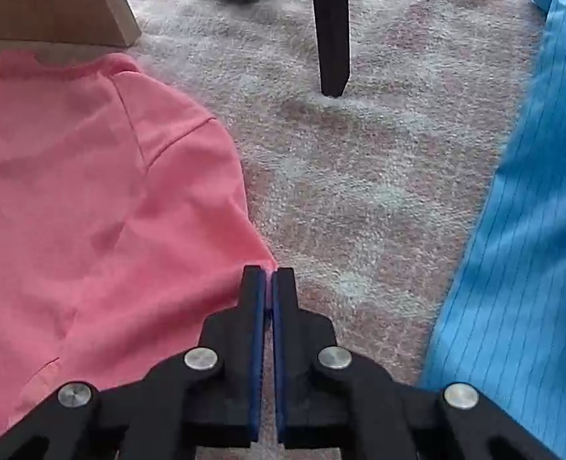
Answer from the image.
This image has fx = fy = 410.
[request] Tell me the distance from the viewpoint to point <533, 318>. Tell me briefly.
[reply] Point <533, 318> is at a depth of 12.9 cm.
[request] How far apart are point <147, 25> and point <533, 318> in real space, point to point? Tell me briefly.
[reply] The estimated distance from point <533, 318> to point <147, 25> is 31.1 cm.
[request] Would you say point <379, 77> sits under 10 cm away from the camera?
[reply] no
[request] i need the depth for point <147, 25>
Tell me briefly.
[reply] The camera sees point <147, 25> at a depth of 27.5 cm.
